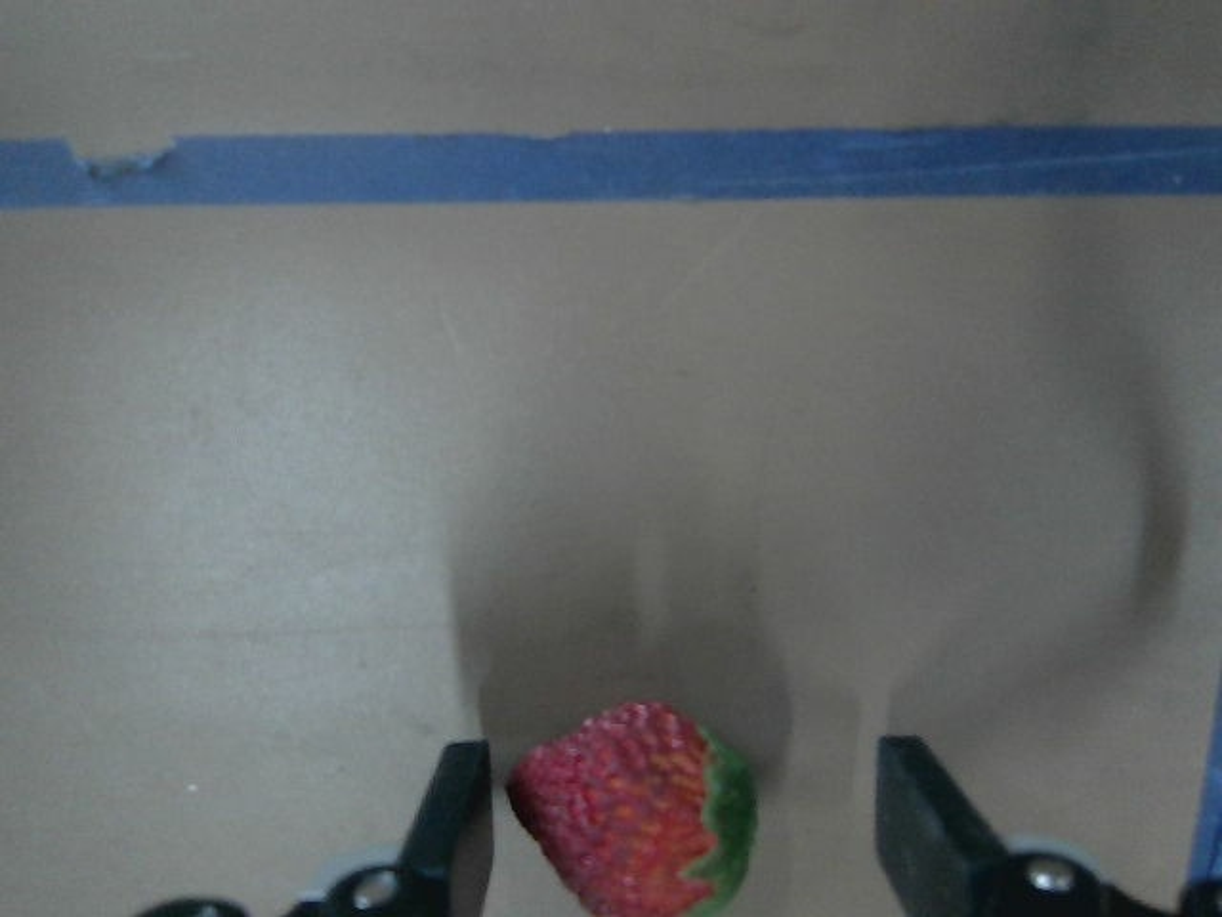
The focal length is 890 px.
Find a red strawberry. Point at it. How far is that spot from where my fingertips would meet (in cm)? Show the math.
Where the fingertips would meet: at (681, 780), depth ~ 16.0 cm
Red strawberry: at (638, 803), depth ~ 13.0 cm
Forward = object depth - fingertip depth = 13.0 - 16.0 = -3.0 cm
Right of the fingertips ~ -0.9 cm
Down from the fingertips ~ -0.8 cm
Straight-line distance = sqrt(forward**2 + right**2 + down**2) = sqrt((-3.0)**2 + (-0.9)**2 + (-0.8)**2) = 3.2 cm
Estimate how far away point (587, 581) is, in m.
0.149
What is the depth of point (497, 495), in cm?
14.5
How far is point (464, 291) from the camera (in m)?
0.138
